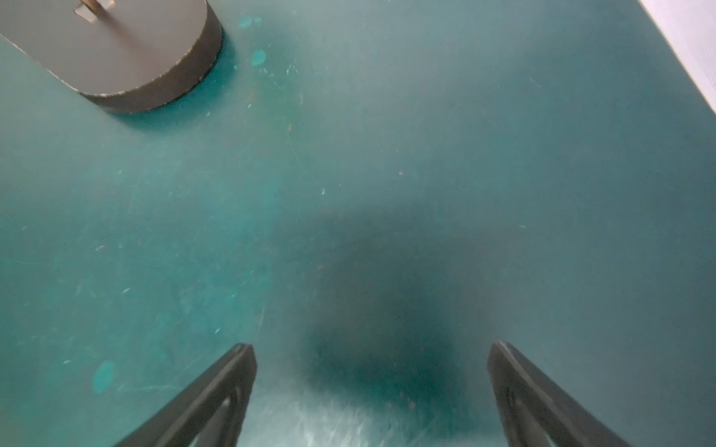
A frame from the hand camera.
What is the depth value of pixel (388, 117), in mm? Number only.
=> 182
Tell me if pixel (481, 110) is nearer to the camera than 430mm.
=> yes
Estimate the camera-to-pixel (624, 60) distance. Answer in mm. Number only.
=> 183
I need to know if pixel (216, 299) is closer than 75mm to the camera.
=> no
